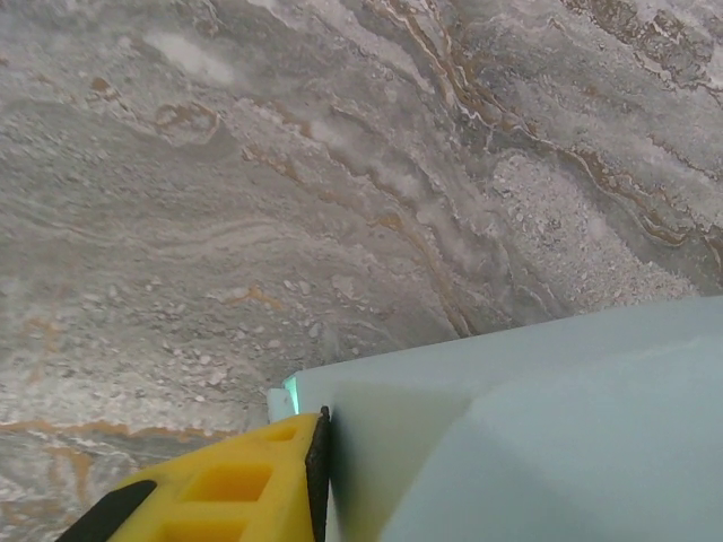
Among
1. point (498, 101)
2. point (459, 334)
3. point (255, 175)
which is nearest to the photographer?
point (255, 175)

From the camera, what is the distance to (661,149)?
0.811ft

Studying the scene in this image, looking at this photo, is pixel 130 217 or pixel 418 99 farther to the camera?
pixel 418 99

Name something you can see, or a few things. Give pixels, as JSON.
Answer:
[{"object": "box wall", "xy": [531, 440]}]

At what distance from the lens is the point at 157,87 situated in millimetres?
161

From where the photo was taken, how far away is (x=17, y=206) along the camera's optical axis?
0.14m

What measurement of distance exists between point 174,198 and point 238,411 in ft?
0.26

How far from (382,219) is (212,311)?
0.249 feet

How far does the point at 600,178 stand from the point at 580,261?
0.155 feet

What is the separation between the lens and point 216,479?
6.8cm

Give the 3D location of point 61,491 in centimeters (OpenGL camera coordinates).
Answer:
(-9.6, -6.9, -13.8)

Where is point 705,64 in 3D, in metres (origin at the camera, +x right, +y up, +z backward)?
(0.207, 0.127, -0.269)

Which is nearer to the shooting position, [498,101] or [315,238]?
[315,238]

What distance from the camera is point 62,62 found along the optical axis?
0.15 meters

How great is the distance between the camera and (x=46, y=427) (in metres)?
0.14

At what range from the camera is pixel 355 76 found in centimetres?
18.8

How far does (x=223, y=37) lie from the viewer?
0.560ft

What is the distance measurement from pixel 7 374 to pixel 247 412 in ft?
0.25
